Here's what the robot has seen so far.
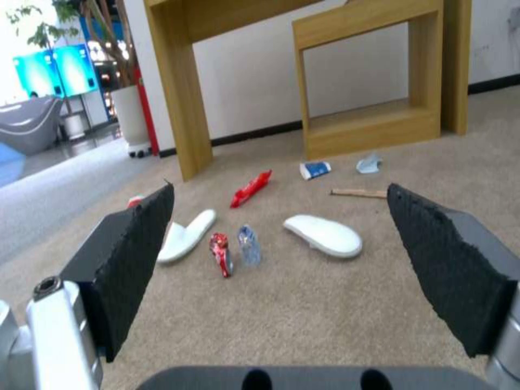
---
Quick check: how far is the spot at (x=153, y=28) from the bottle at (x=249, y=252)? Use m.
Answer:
1.07 metres
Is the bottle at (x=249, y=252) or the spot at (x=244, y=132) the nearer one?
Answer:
The bottle at (x=249, y=252)
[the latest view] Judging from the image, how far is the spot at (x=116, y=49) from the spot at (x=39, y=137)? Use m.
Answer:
4.89 metres
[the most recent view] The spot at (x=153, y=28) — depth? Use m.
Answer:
1.28 metres
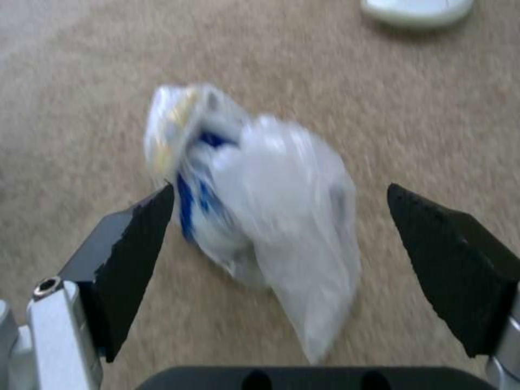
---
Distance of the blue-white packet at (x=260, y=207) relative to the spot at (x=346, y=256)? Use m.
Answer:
0.04 metres
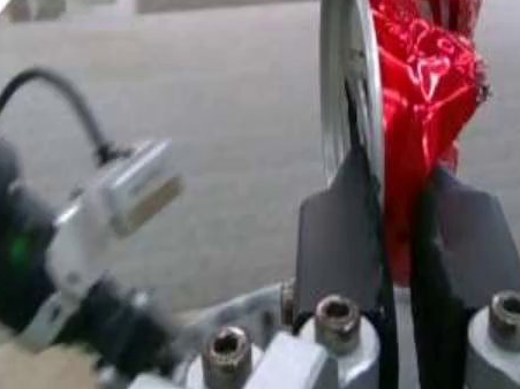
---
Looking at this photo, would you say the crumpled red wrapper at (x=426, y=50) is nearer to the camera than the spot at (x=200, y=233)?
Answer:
Yep
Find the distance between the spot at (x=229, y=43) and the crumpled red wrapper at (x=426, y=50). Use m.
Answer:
2.20 metres
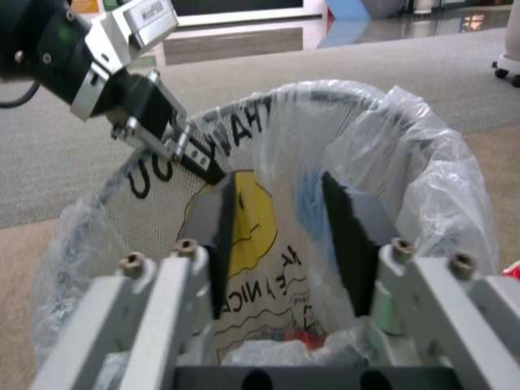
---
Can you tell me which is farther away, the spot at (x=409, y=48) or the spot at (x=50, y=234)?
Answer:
The spot at (x=409, y=48)
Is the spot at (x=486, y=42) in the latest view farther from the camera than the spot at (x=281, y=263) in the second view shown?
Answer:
Yep
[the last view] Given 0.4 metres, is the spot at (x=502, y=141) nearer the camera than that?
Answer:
Nope
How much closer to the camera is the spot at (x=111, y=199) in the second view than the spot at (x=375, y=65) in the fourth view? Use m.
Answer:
1.81 metres
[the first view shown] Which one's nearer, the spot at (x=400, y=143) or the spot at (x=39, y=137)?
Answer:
The spot at (x=400, y=143)
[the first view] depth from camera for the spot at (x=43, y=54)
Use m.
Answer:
6.19 metres
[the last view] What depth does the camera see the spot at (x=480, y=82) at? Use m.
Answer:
1.52 metres
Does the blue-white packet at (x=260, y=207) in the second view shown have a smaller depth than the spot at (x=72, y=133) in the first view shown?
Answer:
Yep
